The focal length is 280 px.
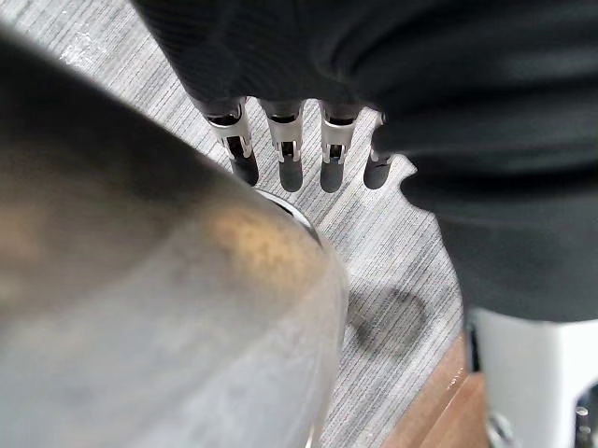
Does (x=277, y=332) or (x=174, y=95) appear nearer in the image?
(x=277, y=332)

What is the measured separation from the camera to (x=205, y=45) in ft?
0.216

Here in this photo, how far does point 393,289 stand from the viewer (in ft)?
1.675

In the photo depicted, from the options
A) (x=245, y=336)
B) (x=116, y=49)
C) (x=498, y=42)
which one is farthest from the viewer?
(x=116, y=49)

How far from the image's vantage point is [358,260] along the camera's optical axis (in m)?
0.503

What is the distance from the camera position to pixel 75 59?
46.8 centimetres

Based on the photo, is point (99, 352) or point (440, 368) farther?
point (440, 368)

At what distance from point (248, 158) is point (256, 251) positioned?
8.7 centimetres

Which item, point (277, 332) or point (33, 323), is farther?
point (277, 332)

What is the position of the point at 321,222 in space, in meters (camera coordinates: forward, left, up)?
(0.496, -0.021, 0.015)

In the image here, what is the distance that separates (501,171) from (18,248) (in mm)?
78

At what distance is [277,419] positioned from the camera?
73 millimetres

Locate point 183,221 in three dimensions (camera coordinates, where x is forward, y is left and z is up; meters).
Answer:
(0.060, 0.027, 0.002)

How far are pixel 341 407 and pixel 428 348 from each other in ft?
0.622

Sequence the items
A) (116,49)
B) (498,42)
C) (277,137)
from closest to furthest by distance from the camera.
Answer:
(498,42) < (277,137) < (116,49)

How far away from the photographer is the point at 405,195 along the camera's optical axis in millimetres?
69

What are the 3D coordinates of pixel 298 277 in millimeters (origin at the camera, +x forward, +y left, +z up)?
(90, 4, -15)

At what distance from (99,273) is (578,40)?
0.078 m

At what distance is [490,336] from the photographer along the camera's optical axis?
0.060 metres

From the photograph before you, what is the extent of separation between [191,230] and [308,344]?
5.1 centimetres

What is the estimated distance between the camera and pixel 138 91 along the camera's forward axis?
1.560 ft

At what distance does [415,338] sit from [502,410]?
507 mm

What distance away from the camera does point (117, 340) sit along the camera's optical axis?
0.145ft
